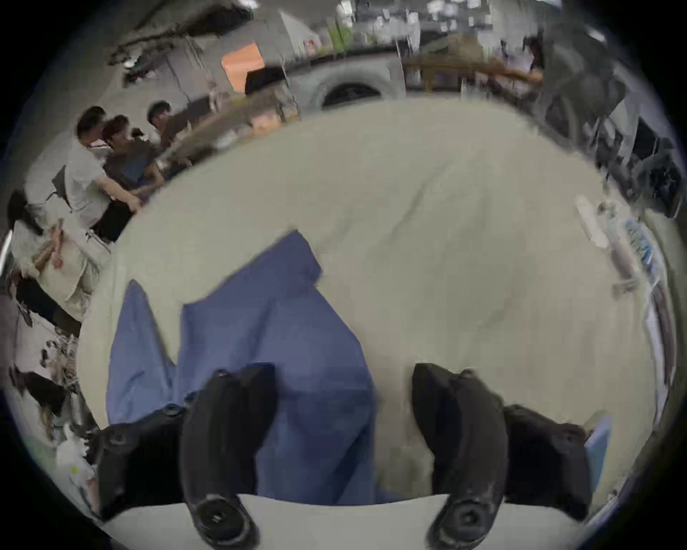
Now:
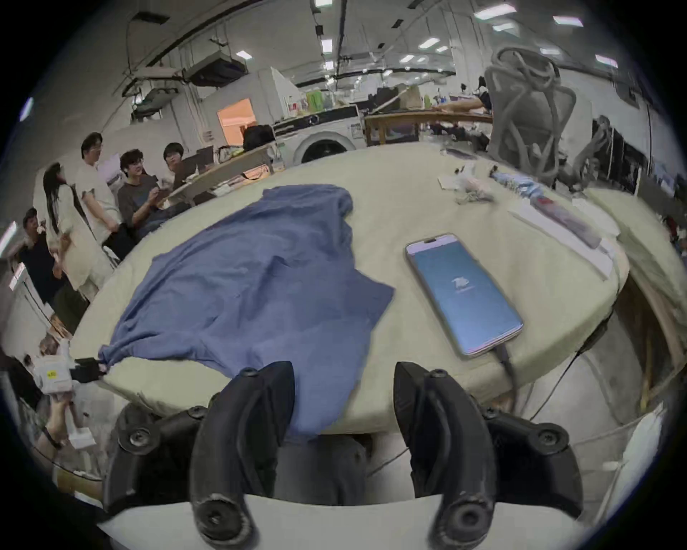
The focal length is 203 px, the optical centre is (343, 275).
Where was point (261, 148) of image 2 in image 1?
[267, 92]
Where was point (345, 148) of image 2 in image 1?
[378, 92]
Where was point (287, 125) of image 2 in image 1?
[302, 66]
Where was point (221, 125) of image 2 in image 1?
[225, 72]
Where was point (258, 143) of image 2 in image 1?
[263, 86]
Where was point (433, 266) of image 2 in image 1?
out of view
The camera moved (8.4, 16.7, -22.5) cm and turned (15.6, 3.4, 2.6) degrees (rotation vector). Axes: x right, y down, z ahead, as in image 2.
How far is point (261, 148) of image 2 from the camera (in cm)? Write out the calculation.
In image 1: (267, 92)
Lens distortion: too large to triangulate
Depth by eye ≈ 103.0 cm
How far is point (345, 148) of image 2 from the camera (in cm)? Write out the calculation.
In image 1: (378, 92)
Lens distortion: too large to triangulate
Depth by eye ≈ 123.8 cm
